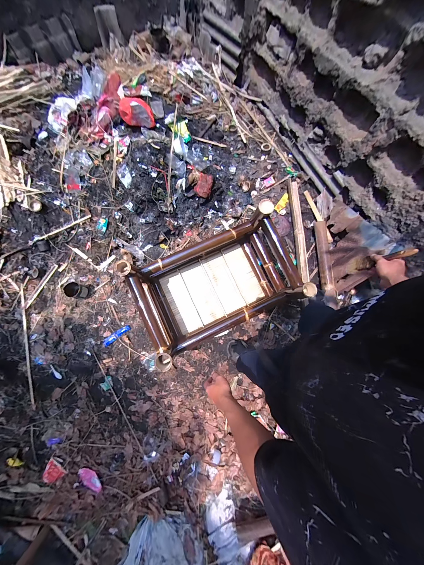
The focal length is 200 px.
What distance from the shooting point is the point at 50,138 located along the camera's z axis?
144.5cm

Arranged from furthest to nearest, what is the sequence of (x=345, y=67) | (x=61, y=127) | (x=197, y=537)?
(x=61, y=127) → (x=197, y=537) → (x=345, y=67)

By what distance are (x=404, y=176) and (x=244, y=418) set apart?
1.391 meters

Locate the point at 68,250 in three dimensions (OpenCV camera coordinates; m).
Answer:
(-1.034, -0.228, 1.406)

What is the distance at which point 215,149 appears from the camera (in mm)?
1603

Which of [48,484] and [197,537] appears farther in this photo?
[48,484]

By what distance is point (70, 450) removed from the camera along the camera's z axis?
51.92 inches

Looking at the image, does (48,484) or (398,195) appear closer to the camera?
(398,195)

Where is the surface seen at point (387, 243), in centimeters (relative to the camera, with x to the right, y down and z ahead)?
(105.6, -23.3, 117.7)

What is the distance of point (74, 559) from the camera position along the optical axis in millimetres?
1229

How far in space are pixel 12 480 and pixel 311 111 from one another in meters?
3.220

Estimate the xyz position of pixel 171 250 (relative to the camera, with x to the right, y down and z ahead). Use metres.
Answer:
(-0.289, -0.228, 1.391)

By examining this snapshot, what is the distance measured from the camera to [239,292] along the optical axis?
1362 mm

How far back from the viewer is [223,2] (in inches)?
58.72

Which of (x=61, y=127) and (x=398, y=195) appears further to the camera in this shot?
(x=61, y=127)

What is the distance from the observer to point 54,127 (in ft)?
4.782

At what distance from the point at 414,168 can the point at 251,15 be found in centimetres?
154.8

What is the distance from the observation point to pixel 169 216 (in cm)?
140.3

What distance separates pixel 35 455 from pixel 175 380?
104.6 cm

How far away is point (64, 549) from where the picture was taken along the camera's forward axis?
1.235 m

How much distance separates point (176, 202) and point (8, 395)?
1655mm

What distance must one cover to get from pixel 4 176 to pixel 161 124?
1234 mm

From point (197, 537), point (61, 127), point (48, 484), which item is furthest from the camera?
point (61, 127)
